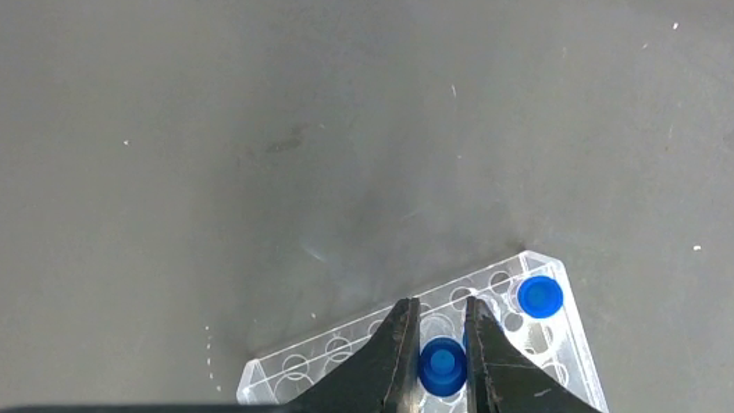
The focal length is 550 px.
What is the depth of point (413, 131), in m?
0.230
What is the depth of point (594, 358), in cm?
26.3
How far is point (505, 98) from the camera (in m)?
0.238
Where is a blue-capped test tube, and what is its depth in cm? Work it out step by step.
Position in the image: (439, 366)
Endpoints: (442, 338), (442, 397)
Size in pixels = 397 - 338 = 59 px
True size ≈ 1.5 cm
Depth = focal length · true size / size in pixels = 550 · 1.5 / 59 = 14.0 cm
